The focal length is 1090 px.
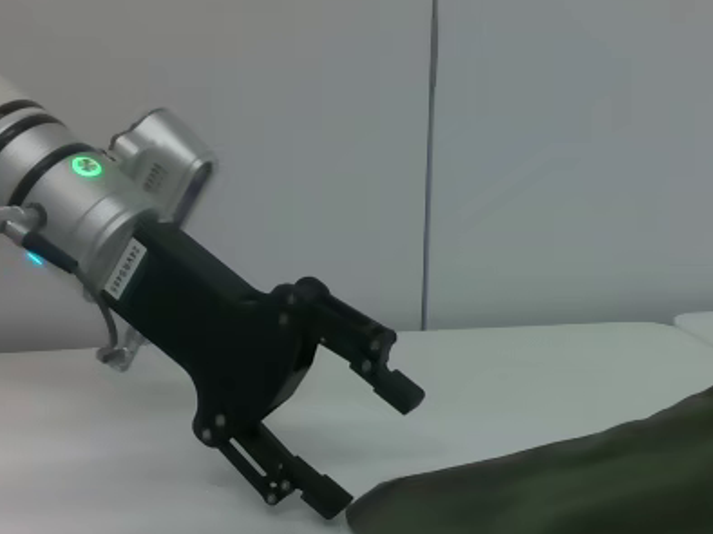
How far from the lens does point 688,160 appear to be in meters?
0.859

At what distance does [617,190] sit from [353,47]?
23.8 cm

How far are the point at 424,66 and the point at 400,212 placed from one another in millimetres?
107

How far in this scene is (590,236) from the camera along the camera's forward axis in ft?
2.808

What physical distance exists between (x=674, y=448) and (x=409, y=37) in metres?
0.367

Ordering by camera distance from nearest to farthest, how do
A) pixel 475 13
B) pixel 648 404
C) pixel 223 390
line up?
pixel 223 390 → pixel 648 404 → pixel 475 13

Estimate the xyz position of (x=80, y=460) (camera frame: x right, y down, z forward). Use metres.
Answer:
(-0.139, 0.099, 0.569)

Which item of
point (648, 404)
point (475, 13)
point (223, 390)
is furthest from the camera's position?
point (475, 13)

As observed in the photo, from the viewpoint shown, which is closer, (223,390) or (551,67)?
(223,390)

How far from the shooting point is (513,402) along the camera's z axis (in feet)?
2.166

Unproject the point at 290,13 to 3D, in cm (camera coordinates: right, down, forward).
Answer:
(-4.4, -17.1, 75.9)

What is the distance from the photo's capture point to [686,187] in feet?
2.837

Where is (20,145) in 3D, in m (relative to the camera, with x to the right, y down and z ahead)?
(-0.147, -0.053, 0.505)

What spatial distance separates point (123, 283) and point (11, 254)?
29.2 centimetres

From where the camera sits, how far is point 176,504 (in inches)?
20.43

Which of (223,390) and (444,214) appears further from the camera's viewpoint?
(444,214)

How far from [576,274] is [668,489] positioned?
0.377 m

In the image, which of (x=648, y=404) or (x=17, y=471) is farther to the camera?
(x=648, y=404)

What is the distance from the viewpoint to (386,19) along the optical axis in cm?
77.5

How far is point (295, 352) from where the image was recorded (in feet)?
1.554

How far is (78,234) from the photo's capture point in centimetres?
49.5

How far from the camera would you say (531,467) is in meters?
0.544

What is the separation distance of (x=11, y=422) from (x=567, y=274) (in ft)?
1.432
